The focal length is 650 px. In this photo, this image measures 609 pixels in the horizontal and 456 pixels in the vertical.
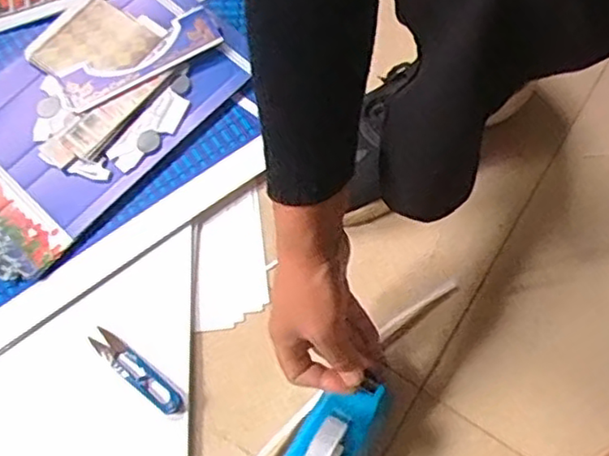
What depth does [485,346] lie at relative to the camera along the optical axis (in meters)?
0.580

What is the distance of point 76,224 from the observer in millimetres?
610

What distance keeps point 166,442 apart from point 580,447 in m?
0.341

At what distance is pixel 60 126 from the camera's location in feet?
2.080

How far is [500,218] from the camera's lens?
60.7 centimetres

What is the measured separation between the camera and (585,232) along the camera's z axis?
1.983 ft

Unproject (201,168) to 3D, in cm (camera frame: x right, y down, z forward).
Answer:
(-10.0, -5.9, 63.0)

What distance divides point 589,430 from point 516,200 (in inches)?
8.08

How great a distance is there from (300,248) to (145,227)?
226 millimetres

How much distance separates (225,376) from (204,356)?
26 millimetres

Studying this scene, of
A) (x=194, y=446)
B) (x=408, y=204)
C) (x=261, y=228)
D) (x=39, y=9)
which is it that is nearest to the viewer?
(x=408, y=204)

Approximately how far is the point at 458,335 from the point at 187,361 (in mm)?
238

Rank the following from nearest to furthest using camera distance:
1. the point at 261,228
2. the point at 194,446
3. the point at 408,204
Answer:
the point at 408,204
the point at 194,446
the point at 261,228

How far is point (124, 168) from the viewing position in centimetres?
62.1

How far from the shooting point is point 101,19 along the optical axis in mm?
672

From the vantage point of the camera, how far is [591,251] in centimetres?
59.8

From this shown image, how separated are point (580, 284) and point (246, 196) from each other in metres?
0.318

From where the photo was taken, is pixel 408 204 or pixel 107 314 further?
pixel 107 314

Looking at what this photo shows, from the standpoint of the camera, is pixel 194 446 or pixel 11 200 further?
pixel 11 200

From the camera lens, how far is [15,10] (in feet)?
2.266

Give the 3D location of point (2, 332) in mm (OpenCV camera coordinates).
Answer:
(-266, 91, 586)

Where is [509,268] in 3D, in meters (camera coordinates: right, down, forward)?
(0.188, 0.037, 0.596)
